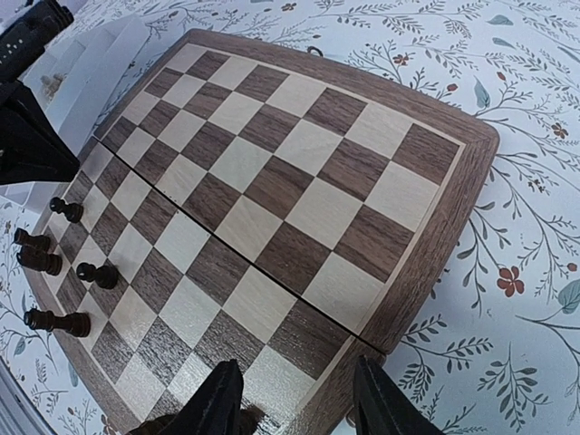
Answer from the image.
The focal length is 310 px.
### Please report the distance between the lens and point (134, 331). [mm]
Approximately 162 millimeters

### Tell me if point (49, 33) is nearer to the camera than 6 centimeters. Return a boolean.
False

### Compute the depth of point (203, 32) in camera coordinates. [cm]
Approximately 25.1 centimeters

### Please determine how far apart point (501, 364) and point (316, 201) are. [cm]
Approximately 14.1 centimeters

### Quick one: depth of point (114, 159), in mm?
Approximately 215 millimeters

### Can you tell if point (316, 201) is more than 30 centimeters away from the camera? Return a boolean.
False

